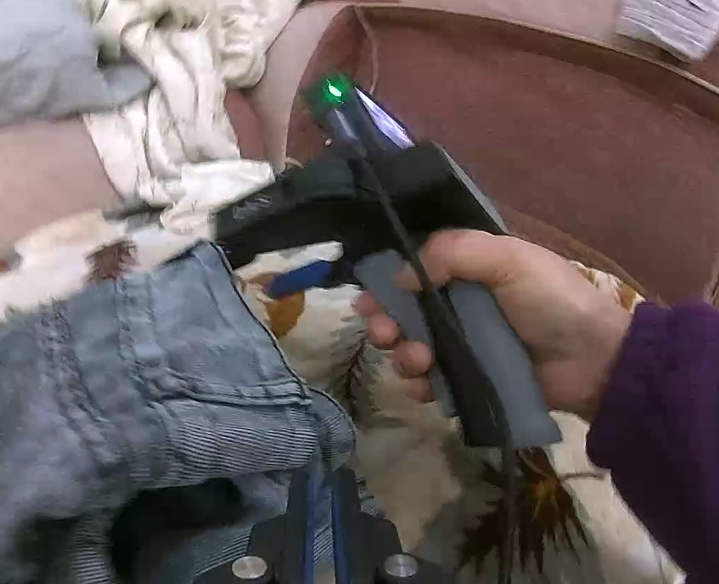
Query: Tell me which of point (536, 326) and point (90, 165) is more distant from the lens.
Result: point (90, 165)
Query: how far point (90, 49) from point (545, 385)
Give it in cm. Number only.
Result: 58.9
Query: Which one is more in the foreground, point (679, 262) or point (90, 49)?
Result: point (90, 49)
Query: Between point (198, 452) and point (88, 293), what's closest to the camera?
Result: point (198, 452)
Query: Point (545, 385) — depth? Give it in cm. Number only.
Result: 16.3
